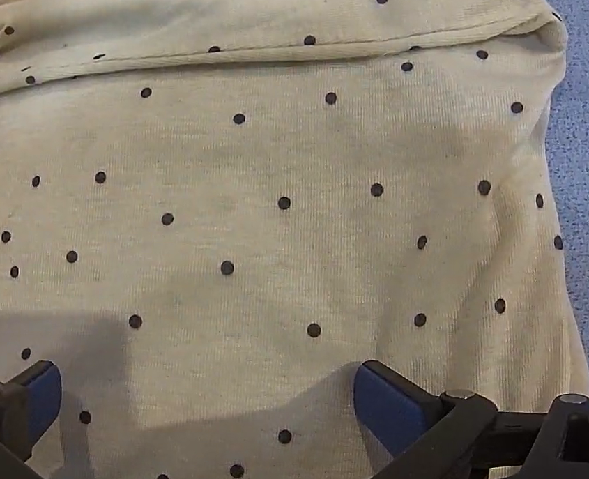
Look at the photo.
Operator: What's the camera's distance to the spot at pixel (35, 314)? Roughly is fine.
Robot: Depth: 6 inches.
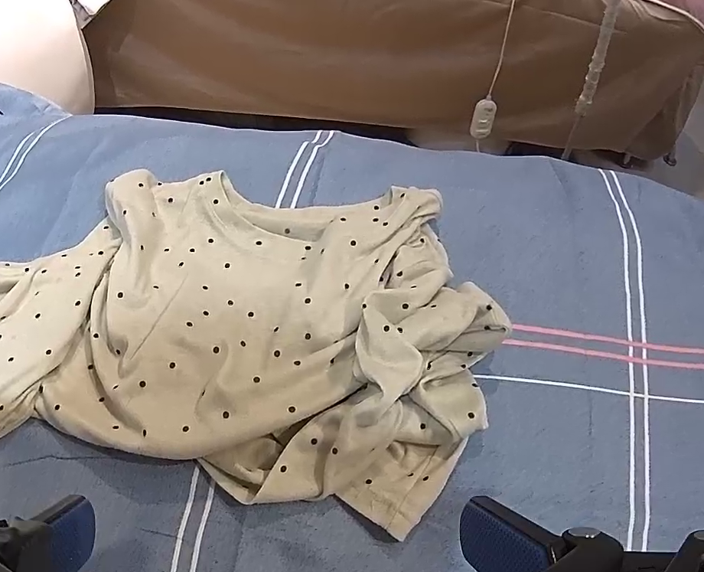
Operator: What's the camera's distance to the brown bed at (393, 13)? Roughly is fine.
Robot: Depth: 42 inches.
